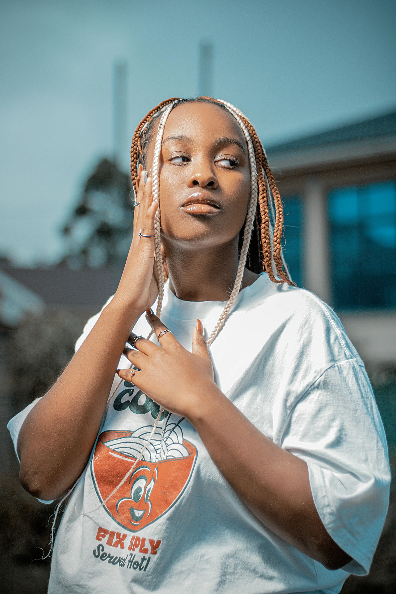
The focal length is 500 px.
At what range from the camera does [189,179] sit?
1.47m

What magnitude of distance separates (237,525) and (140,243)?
840 millimetres

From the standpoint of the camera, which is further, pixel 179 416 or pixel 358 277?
pixel 358 277

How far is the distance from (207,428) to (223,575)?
37 cm

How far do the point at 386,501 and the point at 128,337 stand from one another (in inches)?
32.4

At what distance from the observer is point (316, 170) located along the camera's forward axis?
9844 mm

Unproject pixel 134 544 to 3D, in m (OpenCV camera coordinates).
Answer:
(-0.17, 0.65, 1.31)

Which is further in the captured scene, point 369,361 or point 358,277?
point 358,277

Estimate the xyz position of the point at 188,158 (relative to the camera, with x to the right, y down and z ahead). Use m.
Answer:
(-0.03, -0.43, 1.53)

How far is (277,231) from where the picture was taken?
5.38 feet

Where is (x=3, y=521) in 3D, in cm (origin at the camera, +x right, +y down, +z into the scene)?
(-191, 220, 488)

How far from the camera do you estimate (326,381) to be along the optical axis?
1.27 meters

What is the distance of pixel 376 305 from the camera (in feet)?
32.7

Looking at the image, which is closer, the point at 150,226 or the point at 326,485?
the point at 326,485

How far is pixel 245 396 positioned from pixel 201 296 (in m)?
0.44

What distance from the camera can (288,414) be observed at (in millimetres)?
1315

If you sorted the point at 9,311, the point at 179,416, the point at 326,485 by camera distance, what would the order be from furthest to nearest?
1. the point at 9,311
2. the point at 179,416
3. the point at 326,485

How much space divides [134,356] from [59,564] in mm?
622

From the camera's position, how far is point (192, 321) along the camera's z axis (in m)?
1.63

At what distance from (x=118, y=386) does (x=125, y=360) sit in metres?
0.09

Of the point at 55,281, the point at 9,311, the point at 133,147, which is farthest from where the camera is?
the point at 55,281

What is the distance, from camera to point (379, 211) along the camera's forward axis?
992 centimetres

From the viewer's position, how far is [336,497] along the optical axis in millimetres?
1141
